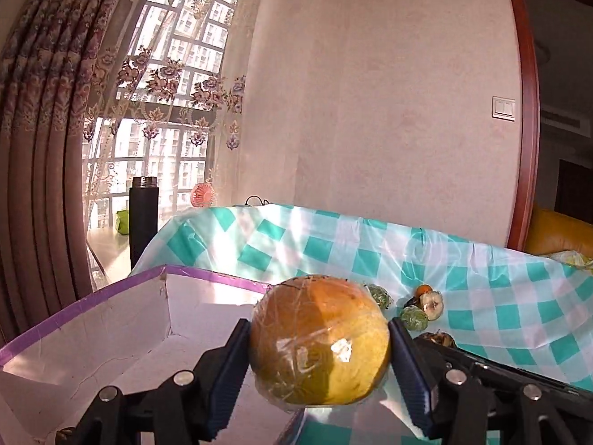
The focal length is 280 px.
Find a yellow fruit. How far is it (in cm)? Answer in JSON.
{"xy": [318, 331], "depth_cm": 9.3}
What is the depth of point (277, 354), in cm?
9.3
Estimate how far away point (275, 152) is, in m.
1.065
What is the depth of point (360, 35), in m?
0.984
